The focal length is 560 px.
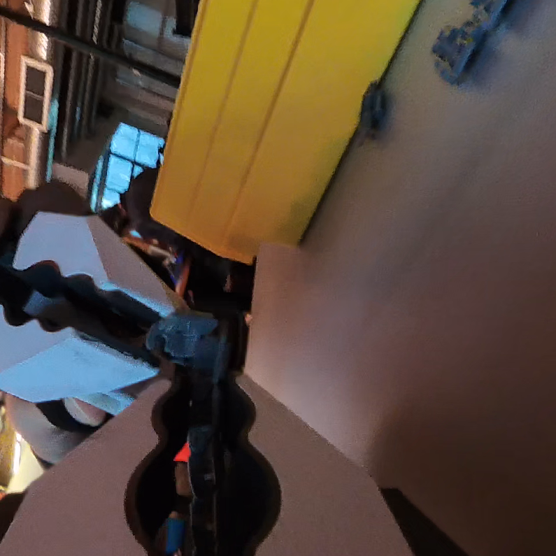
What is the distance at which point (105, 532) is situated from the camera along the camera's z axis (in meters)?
0.076

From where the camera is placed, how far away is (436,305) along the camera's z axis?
0.183m

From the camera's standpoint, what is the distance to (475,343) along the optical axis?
0.153m

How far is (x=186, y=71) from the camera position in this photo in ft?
1.100

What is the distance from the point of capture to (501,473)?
121 mm

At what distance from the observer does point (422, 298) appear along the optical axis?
19.4cm

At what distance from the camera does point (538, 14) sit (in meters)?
0.199

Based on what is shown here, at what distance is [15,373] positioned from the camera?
0.164m
